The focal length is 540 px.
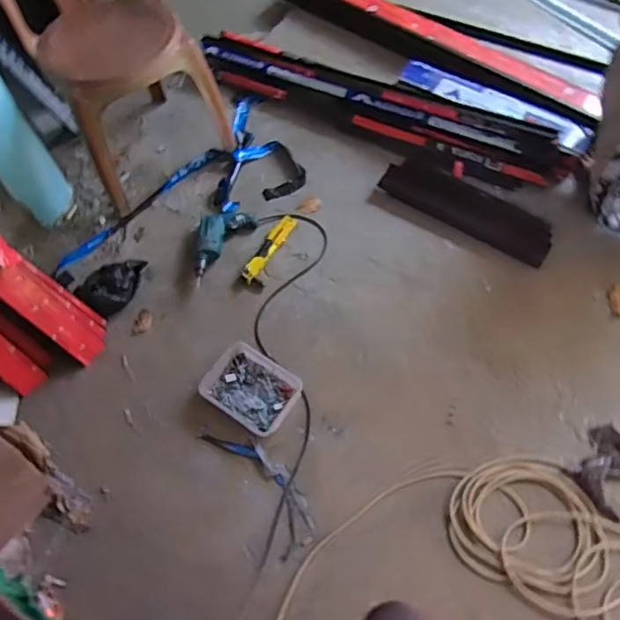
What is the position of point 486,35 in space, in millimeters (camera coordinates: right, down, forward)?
(617, -959, 1900)

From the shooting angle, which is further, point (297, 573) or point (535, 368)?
point (535, 368)

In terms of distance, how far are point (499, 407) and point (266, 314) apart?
648mm

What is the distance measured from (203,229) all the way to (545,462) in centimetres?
109.0

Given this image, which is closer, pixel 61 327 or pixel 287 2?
pixel 61 327

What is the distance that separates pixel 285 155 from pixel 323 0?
2.330ft

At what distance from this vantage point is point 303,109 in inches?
72.38

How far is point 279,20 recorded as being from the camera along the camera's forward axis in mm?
2004

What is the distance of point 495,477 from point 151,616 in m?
0.82

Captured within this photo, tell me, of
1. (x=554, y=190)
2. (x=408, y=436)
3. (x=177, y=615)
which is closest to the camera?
(x=177, y=615)

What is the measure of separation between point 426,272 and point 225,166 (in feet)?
2.41

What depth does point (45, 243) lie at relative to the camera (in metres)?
1.62

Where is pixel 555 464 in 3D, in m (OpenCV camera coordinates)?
(0.578, 0.364, 1.282)

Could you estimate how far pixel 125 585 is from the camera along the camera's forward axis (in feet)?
3.94

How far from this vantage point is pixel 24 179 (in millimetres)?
1521

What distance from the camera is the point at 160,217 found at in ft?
5.43

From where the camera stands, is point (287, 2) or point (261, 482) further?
point (287, 2)

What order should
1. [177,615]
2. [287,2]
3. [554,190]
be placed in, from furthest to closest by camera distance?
[287,2] > [554,190] > [177,615]

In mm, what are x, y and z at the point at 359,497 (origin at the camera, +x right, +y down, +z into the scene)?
(117, 439, 1276)

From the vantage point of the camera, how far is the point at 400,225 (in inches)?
62.77

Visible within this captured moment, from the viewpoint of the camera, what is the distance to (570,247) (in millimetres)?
1538

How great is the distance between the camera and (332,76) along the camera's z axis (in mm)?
1796

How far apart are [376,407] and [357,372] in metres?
0.10
